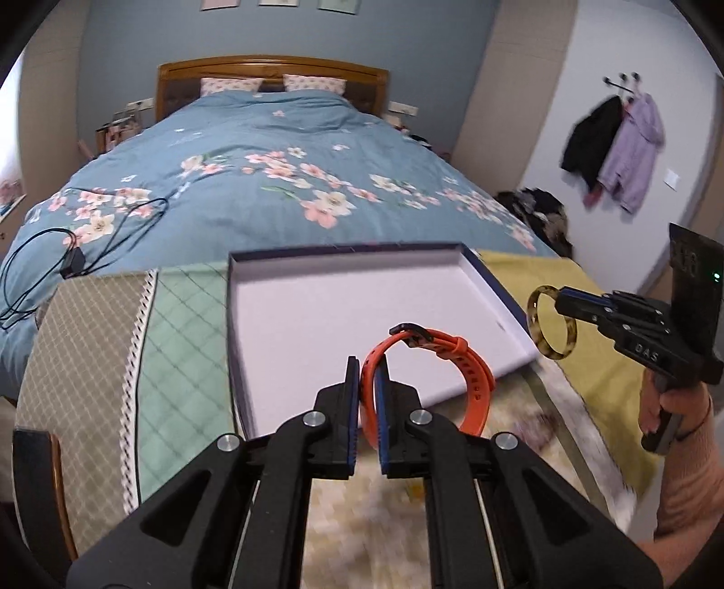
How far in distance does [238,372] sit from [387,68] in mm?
2417

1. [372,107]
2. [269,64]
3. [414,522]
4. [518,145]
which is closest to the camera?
[414,522]

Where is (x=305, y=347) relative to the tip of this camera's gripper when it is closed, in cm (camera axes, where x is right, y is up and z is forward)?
(-5.1, -1.3, 10.5)

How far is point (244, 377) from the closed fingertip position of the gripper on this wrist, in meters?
0.123

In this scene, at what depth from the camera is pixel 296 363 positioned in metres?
0.222

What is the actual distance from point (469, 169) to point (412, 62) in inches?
43.20

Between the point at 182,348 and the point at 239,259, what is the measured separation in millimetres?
108

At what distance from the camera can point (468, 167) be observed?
2235 millimetres

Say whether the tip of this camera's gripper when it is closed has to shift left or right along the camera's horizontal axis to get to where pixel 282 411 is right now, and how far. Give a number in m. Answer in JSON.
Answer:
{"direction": "left", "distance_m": 0.061}

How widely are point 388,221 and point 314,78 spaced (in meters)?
1.649

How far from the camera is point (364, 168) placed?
35.32 inches

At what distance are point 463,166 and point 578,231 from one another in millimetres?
1330

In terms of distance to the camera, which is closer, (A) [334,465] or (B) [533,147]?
(A) [334,465]

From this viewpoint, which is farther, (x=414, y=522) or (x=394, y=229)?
(x=394, y=229)

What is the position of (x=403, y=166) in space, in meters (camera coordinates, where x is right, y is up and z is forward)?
(0.151, 0.491, 1.008)

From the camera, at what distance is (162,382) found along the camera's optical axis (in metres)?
0.173

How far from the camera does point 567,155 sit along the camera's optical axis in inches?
47.63

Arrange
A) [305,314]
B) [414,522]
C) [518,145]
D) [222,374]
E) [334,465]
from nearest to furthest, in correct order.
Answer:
[334,465] → [414,522] → [222,374] → [305,314] → [518,145]

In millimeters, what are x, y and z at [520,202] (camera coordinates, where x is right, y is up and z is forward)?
(979, 566, 1498)

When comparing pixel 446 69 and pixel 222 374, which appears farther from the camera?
pixel 446 69

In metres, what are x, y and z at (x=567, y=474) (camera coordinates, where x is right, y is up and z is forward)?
(0.202, -0.181, 0.175)

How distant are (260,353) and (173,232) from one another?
1.084 ft

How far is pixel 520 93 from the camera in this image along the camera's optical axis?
4.908ft

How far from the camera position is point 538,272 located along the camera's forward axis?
0.439m

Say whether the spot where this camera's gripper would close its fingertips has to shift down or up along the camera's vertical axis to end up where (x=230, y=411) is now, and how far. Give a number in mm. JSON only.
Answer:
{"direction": "down", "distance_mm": 54}

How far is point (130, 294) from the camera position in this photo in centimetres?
22.0

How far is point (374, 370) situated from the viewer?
111 mm
